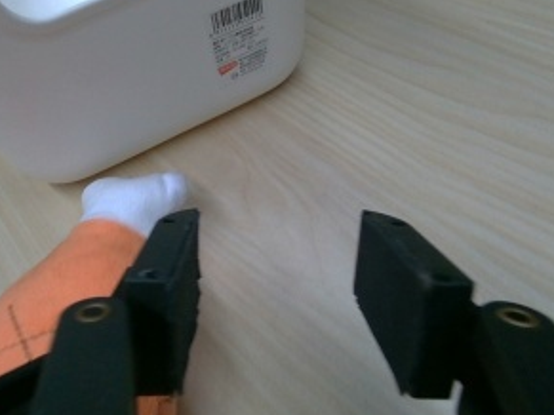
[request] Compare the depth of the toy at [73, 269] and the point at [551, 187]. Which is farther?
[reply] The point at [551, 187].
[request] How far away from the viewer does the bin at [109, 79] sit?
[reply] Around 166 millimetres.
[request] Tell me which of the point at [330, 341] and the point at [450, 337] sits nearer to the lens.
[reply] The point at [450, 337].
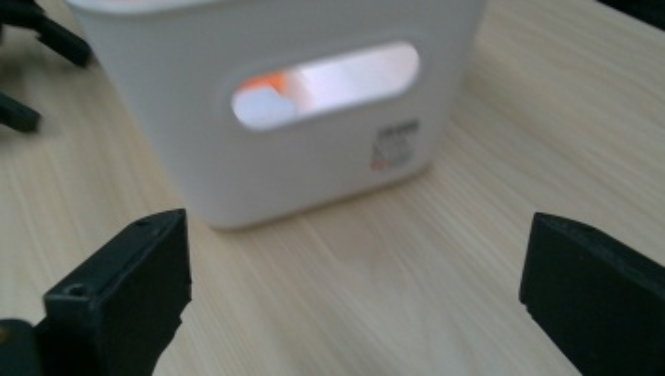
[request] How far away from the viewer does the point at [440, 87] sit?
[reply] Around 207 millimetres.
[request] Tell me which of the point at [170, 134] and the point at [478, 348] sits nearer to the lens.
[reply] The point at [170, 134].
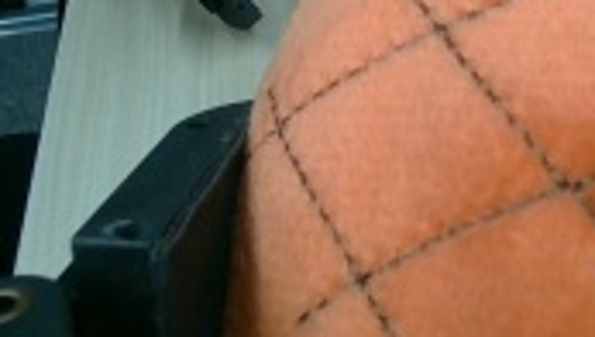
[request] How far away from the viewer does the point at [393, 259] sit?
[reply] Around 64 millimetres.
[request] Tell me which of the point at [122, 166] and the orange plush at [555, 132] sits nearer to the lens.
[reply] The orange plush at [555, 132].
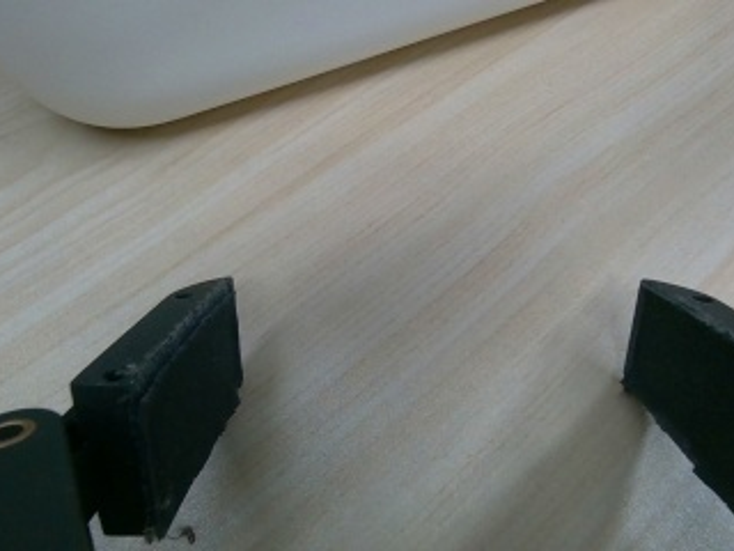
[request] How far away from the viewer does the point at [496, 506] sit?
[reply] Around 114 millimetres.
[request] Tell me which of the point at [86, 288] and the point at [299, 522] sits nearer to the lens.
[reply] The point at [299, 522].
